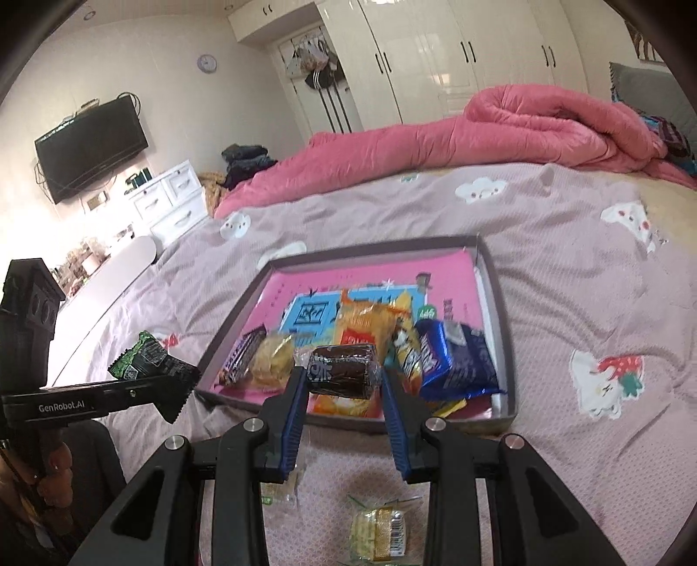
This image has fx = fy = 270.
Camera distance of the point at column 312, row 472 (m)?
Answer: 0.176m
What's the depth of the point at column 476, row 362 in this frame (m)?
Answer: 0.170m
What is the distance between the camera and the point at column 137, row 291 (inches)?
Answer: 19.5in
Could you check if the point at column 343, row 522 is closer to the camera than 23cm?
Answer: yes
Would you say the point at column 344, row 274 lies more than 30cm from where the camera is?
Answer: yes
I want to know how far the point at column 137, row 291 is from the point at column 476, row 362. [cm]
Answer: 67.6cm
